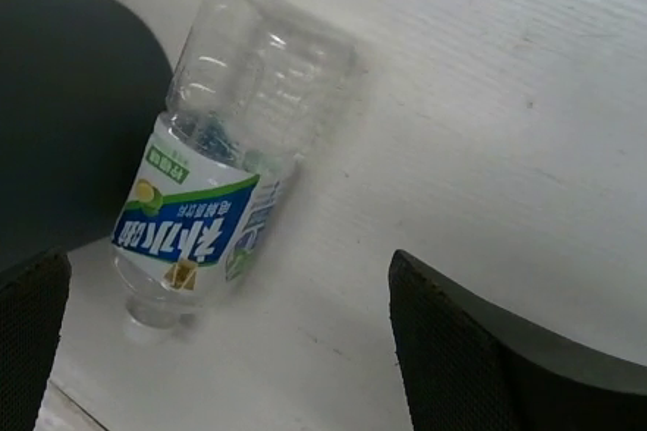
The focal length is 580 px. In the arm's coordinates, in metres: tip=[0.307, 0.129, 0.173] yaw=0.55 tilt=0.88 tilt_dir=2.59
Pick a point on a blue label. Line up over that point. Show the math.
Blue label: pixel (189, 226)
Where the gripper would land: (391, 198)
Gap right in the picture ≈ -0.078 m
Gap up in the picture ≈ -0.012 m
Picture right, in the arm's axes = (cos(yaw), sin(yaw)) = (cos(0.55), sin(0.55)) = (0.853, 0.523)
Picture up, in the arm's axes = (-sin(yaw), cos(yaw)) = (-0.523, 0.853)
Move = gap right * picture right + gap up * picture up = -0.078 * (0.853, 0.523) + (-0.012) * (-0.523, 0.853) = (-0.060, -0.051) m
New position = tip + move = (0.307, 0.129) + (-0.060, -0.051) = (0.247, 0.078) m
Distance to move = sqrt((-0.060)^2 + (-0.051)^2) = 0.079 m
Lined up to begin with (within 0.02 m)? 0.079 >= 0.02, so no
